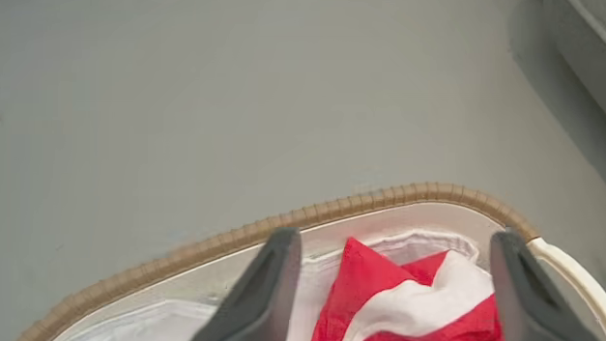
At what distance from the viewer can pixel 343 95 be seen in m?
0.49

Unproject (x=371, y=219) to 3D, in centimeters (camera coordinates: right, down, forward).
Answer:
(4.1, 2.9, 27.5)

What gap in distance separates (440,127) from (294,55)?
17.0 cm

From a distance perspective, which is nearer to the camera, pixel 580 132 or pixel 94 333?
pixel 94 333

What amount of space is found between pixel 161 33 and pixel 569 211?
0.45 metres

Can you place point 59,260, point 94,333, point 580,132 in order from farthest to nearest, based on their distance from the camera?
point 580,132, point 59,260, point 94,333

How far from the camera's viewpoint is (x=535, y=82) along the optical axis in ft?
1.69

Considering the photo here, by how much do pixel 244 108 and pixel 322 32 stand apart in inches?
5.19

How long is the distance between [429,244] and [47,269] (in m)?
0.30

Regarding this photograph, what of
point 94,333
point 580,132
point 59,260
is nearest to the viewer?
point 94,333

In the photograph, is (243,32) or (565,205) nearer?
(565,205)

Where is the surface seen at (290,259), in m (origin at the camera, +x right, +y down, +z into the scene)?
(-0.002, 0.018, 0.095)

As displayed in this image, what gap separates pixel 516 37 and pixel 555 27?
8.7 centimetres

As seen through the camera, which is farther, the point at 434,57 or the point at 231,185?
the point at 434,57

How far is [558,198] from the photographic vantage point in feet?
1.44

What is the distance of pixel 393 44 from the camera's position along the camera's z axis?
0.53m

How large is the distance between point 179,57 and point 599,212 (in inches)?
17.69

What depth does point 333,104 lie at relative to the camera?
0.49m

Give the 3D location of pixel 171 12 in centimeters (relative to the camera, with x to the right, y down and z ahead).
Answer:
(-13.3, -16.4, 53.7)

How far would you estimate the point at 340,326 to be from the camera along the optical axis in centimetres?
27.8

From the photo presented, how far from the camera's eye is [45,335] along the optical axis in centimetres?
22.6

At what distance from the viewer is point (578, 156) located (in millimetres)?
466

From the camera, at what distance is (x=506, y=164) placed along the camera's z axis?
456 millimetres
